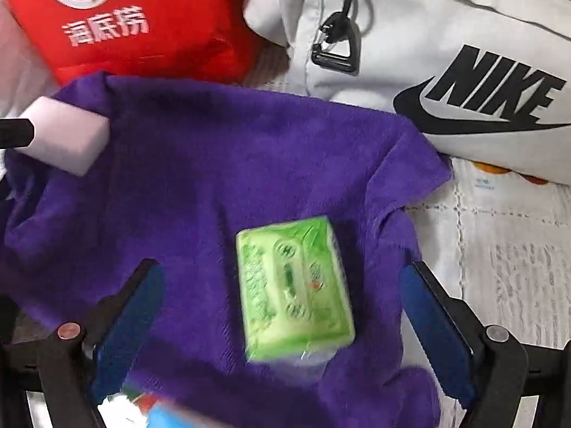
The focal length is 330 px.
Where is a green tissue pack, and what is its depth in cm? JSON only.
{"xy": [294, 287], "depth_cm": 16.2}
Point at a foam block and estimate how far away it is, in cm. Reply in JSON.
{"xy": [67, 140], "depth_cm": 22.9}
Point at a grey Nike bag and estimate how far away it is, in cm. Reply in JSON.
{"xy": [463, 51], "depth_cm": 16.3}
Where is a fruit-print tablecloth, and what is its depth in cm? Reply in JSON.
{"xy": [544, 266], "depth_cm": 17.4}
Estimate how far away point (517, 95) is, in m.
0.17
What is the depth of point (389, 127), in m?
0.21
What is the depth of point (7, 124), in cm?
15.1
